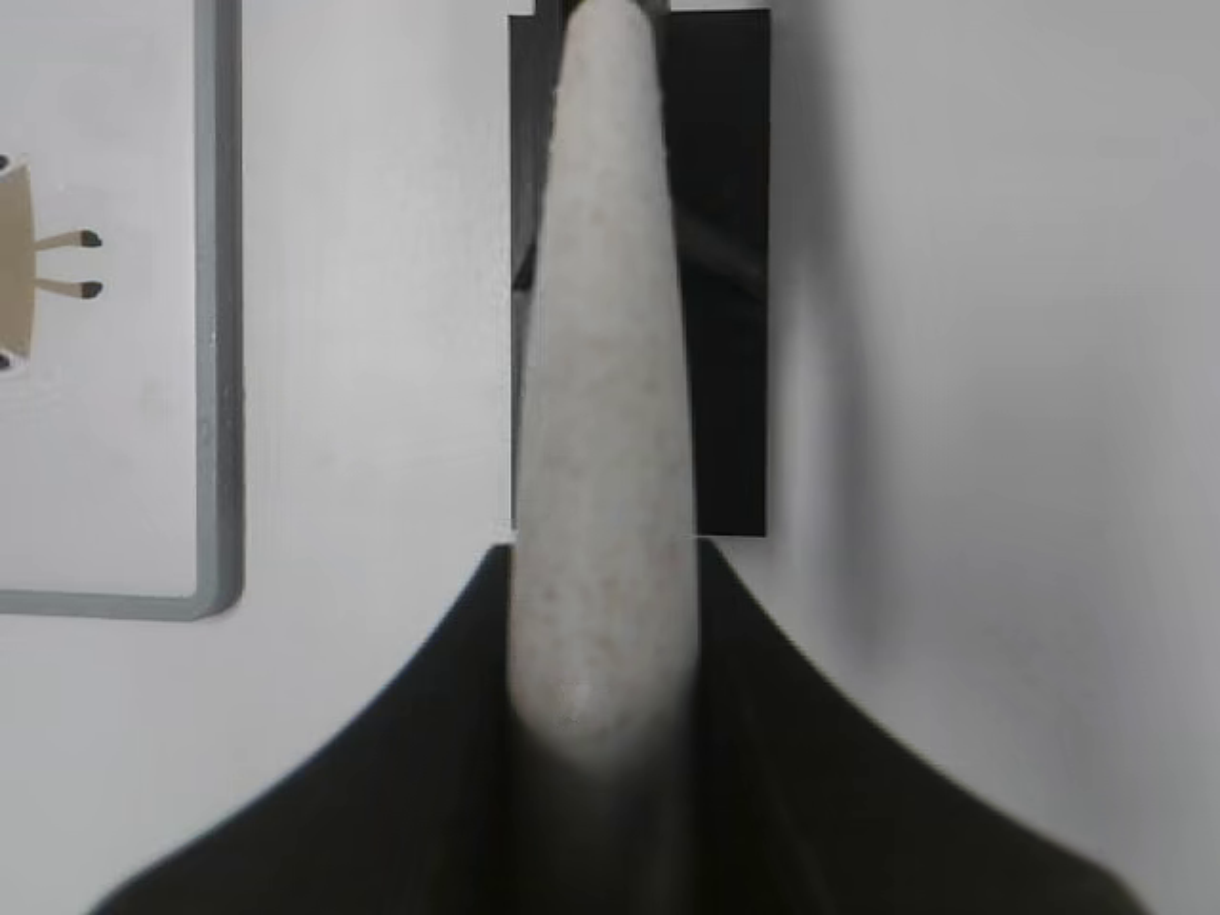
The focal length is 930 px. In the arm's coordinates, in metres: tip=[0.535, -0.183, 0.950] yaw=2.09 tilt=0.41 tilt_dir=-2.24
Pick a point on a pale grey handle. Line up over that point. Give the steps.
Pale grey handle: pixel (595, 410)
Going straight down, the gripper lands at: (604, 618)
Error right in the picture ≈ 0.002 m
Error up in the picture ≈ 0.029 m
Picture right, in the arm's axes = (cos(yaw), sin(yaw)) = (cos(2.09), sin(2.09)) = (-0.496, 0.868)
Picture up, in the arm's axes = (-sin(yaw), cos(yaw)) = (-0.868, -0.496)
Move = error right · picture right + error up · picture up = 0.002 · (-0.496, 0.868) + 0.029 · (-0.868, -0.496) = (-0.026, -0.013) m
New position = tip + move = (0.535, -0.183) + (-0.026, -0.013) = (0.509, -0.196) m
Length of the move = √((-0.026)² + (-0.013)²) = 0.029 m
Already lined up (within 0.02 m)? 0.029 ≥ 0.02, so no
